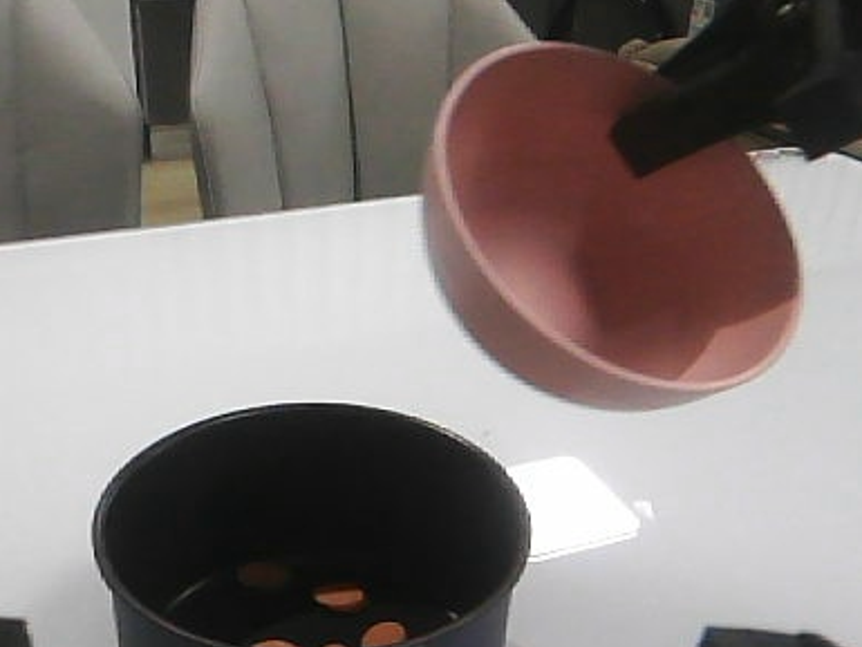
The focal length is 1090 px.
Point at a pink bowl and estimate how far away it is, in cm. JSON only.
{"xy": [632, 292], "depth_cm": 39.2}
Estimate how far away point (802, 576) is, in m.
0.54
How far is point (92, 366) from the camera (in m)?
0.71
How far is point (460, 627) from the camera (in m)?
0.38
